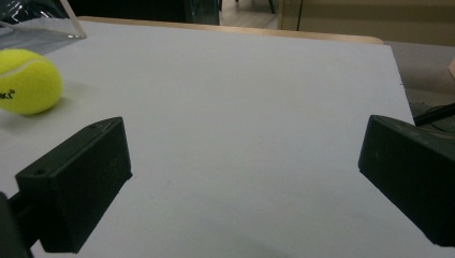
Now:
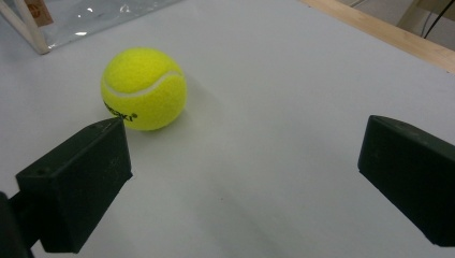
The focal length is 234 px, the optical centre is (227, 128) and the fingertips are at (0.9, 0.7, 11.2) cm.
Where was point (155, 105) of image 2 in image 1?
[28, 79]
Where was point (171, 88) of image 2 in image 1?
[40, 68]
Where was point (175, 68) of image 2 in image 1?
[42, 58]
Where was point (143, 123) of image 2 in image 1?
[20, 100]
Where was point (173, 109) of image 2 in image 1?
[47, 84]
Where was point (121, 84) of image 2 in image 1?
out of view
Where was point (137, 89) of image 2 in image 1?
[9, 70]
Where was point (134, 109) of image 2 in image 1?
[10, 85]
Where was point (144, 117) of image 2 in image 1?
[20, 92]
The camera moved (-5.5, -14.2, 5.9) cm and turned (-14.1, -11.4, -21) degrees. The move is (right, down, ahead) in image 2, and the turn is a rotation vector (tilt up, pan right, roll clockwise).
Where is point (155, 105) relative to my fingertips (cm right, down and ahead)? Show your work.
Same point in image 1: (28, 79)
Lens distortion: small
With the camera's turn undone = (28, 79) rotated by (14.1, 11.4, 21) degrees = (118, -35)
Disparity in y = -35 - 105 = -140 px
Pixels from centre = -35 - 128 = -163 px
Depth = (focal length · move down - pixels from centre · move ahead) / disparity = (234 · (-14.2) - (-163) · 5.9) / (-140) = (-3322.8 - (-961.7)) / (-140) = -2361.1 / (-140) = 16.9 cm
Right of the camera = (x - centre x) · depth / focal length = (155 - 227) · 16.9 / 234 = -5.2 cm
Down from the camera = (y - centre y) · depth / focal length = (105 - 128) · 16.9 / 234 = -1.7 cm
From the fingertips = (right, down, depth) - fingertips = (-5.2, -1.7, 16.9) - (0.9, 0.7, 11.2) = (-6.1, -2.4, 5.7) cm
Is that point where the fingertips would close? no
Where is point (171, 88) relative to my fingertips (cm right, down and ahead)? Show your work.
Same point in image 1: (40, 68)
Lens distortion: small
With the camera's turn undone = (40, 68) rotated by (14.1, 11.4, 21) degrees = (131, -44)
Disparity in y = -44 - 88 = -132 px
Pixels from centre = -44 - 128 = -172 px
Depth = (focal length · move down - pixels from centre · move ahead) / disparity = (234 · (-14.2) - (-172) · 5.9) / (-132) = (-3322.8 - (-1014.8)) / (-132) = -2308 / (-132) = 17.5 cm
Right of the camera = (x - centre x) · depth / focal length = (171 - 227) · 17.5 / 234 = -4.2 cm
Down from the camera = (y - centre y) · depth / focal length = (88 - 128) · 17.5 / 234 = -3.0 cm
From the fingertips = (right, down, depth) - fingertips = (-4.2, -3.0, 17.5) - (0.9, 0.7, 11.2) = (-5.1, -3.7, 6.3) cm
Is that point where the fingertips would close? no
